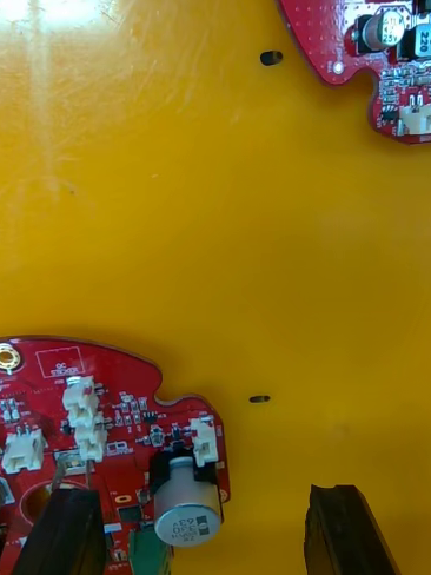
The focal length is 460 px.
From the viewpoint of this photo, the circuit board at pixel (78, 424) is 10.3 cm away.
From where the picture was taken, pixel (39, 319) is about 11.5 cm away.
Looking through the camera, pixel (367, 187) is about 11.4 cm away.
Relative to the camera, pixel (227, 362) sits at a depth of 12.4 cm.
